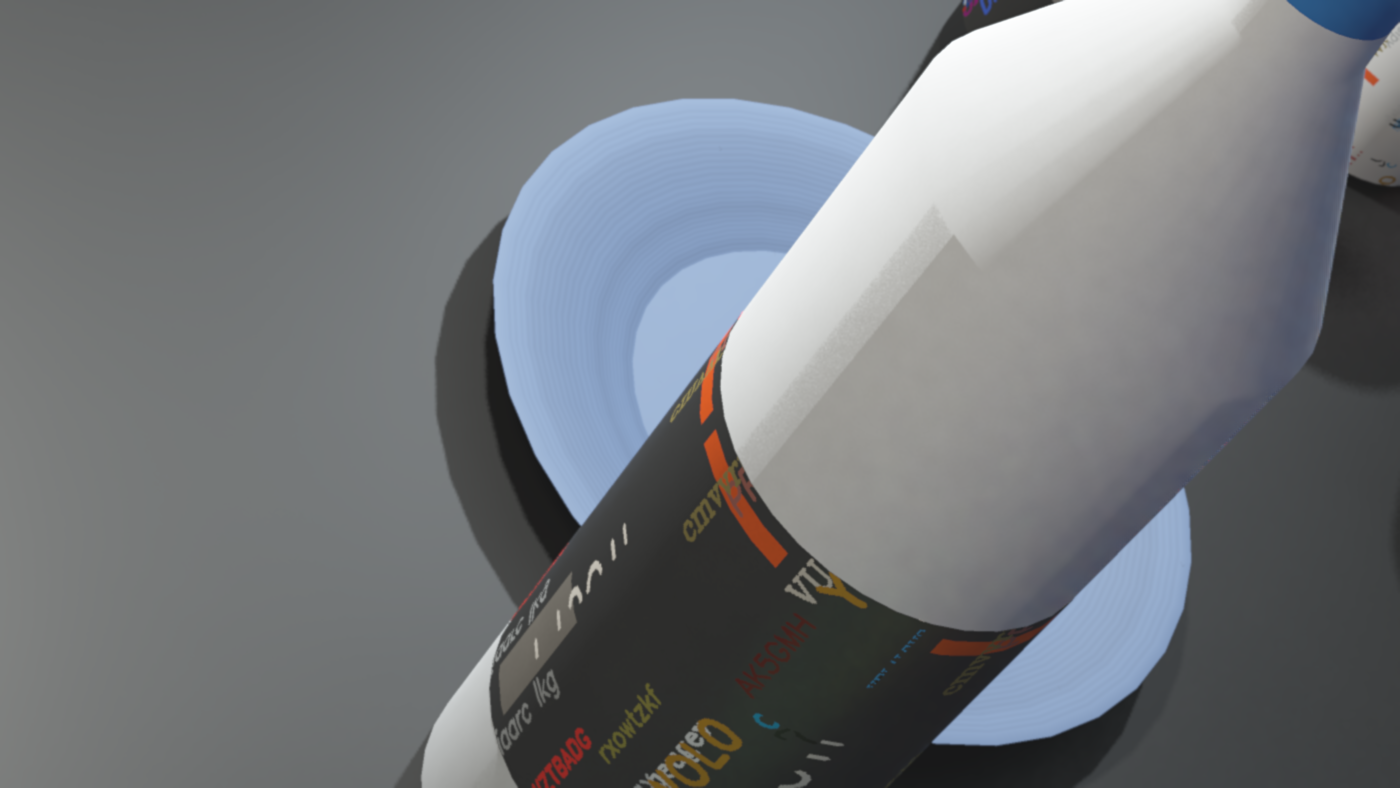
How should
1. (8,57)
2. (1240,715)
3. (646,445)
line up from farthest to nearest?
1. (1240,715)
2. (8,57)
3. (646,445)

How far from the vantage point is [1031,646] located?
0.785 meters

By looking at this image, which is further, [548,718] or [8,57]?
[8,57]

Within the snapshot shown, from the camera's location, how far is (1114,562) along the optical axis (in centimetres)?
81.8

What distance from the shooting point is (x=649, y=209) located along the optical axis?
32.30 inches

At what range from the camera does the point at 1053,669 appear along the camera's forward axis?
0.780m

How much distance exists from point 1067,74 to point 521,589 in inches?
10.54

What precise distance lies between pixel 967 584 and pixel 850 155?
1.087ft

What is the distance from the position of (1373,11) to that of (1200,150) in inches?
1.44

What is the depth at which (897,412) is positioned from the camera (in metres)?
0.533

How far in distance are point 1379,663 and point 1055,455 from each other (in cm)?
37.0

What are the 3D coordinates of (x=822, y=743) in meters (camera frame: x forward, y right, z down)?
(0.596, 0.025, 0.071)

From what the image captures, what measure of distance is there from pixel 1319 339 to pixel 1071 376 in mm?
455

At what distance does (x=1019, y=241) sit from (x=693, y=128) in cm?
34.4

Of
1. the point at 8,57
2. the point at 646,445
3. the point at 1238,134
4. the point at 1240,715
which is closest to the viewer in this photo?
the point at 1238,134

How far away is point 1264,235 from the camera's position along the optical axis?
50.5 centimetres

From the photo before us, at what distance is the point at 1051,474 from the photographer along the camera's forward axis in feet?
1.739

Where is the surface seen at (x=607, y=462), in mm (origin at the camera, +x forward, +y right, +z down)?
(753, -24, 18)

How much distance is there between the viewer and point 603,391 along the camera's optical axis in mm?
772

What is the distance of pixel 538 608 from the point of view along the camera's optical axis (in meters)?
0.641

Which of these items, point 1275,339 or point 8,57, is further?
point 8,57

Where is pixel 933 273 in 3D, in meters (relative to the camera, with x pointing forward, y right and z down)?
(0.518, 0.041, -0.021)
